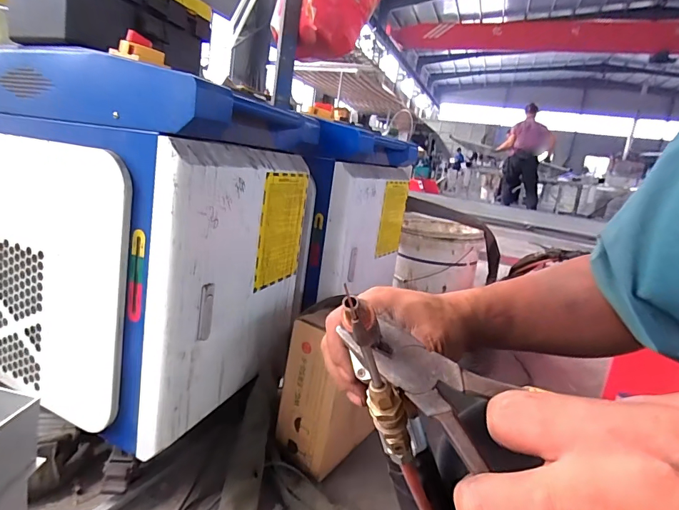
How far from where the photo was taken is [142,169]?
0.546 m

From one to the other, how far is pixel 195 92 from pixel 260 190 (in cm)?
22.1

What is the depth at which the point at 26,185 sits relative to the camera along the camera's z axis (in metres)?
0.620

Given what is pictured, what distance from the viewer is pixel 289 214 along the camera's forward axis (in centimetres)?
82.2

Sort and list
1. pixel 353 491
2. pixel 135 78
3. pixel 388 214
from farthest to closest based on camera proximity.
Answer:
pixel 388 214 > pixel 353 491 > pixel 135 78

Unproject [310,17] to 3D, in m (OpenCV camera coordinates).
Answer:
(-0.067, -0.545, 0.881)

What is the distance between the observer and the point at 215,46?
1.140 metres

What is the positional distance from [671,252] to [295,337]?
0.570 m

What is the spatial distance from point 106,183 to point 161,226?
11.2 centimetres

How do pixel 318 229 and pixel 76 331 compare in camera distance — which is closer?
pixel 76 331

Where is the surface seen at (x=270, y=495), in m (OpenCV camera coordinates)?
(-0.116, 0.386, 0.679)

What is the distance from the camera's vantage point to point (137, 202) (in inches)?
22.05

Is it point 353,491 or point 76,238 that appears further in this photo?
point 353,491

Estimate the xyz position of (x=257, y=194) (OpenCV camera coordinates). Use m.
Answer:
(-0.147, -0.108, 0.697)

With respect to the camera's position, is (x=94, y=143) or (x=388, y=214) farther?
(x=388, y=214)

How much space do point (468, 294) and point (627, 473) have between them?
0.206 meters

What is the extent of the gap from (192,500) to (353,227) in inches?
26.55

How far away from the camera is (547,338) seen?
0.384 meters

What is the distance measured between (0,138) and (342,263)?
74.9 centimetres

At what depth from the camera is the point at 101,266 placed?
22.94 inches

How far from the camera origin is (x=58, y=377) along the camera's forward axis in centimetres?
65.2

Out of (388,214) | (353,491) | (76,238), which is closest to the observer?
(76,238)

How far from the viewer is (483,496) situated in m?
0.185
